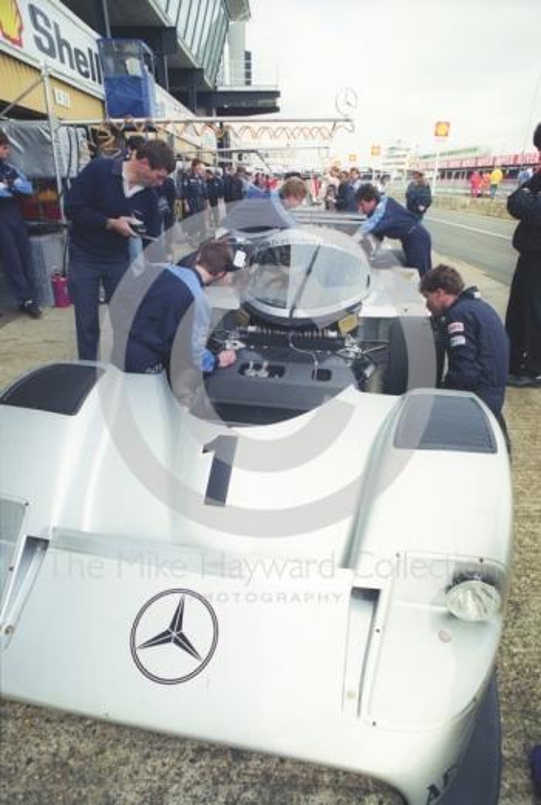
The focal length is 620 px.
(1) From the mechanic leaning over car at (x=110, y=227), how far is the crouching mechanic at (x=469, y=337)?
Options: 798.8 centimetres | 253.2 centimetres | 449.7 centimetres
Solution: 253.2 centimetres
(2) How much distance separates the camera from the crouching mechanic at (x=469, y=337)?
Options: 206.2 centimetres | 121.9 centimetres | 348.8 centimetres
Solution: 348.8 centimetres
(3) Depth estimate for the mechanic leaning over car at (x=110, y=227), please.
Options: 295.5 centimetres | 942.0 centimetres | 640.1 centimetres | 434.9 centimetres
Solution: 434.9 centimetres
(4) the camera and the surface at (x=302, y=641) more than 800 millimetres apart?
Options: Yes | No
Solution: Yes
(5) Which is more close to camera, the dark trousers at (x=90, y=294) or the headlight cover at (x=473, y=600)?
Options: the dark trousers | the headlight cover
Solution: the headlight cover
